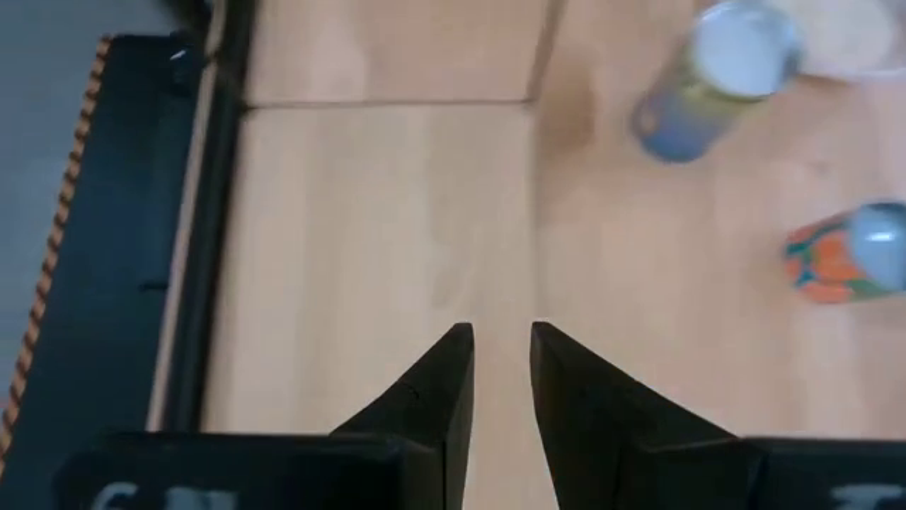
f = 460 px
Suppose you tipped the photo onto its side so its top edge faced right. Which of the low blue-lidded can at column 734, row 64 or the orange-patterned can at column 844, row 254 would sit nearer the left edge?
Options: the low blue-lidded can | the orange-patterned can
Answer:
the orange-patterned can
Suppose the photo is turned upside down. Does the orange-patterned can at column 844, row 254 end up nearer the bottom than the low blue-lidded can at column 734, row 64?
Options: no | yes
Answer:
no
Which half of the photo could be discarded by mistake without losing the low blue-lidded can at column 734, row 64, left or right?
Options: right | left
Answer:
left
